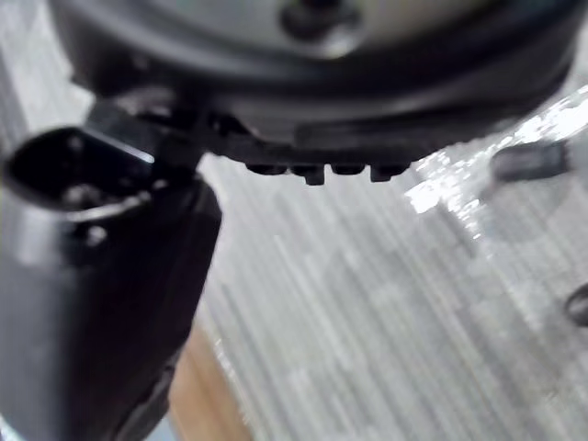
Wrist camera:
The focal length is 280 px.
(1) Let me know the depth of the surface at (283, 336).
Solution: 932 mm.
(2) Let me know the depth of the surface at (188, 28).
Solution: 40 mm.
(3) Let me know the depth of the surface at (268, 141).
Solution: 62 mm.
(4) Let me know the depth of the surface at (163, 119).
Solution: 54 mm.
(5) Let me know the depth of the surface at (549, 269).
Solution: 538 mm.
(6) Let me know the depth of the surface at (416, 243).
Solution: 657 mm.
